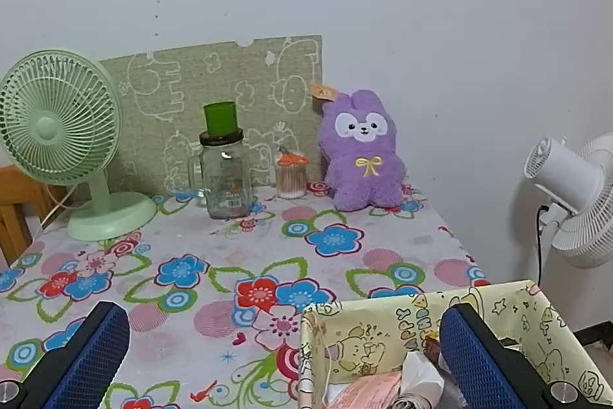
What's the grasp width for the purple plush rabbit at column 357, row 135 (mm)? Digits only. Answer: 117
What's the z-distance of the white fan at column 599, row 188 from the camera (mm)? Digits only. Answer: 596
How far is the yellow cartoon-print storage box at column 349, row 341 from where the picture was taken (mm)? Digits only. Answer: 296
